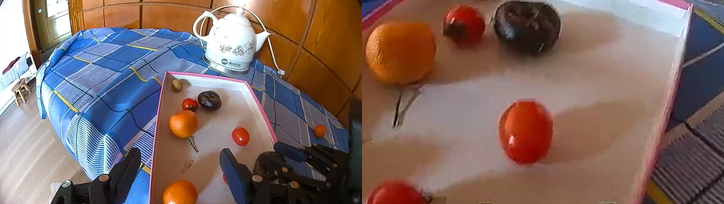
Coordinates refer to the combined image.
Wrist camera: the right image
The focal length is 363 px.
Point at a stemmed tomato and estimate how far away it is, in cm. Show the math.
Location: (463, 24)
Edge pixels: (454, 43), (475, 8)
Apparent size = √((475 − 454)² + (43 − 8)²) = 41 px
True size ≈ 2.6 cm
Depth = focal length × true size ÷ apparent size = 363 × 2.6 ÷ 41 = 23.0 cm
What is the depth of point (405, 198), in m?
0.134
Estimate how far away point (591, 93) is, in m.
0.210
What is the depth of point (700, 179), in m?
0.173
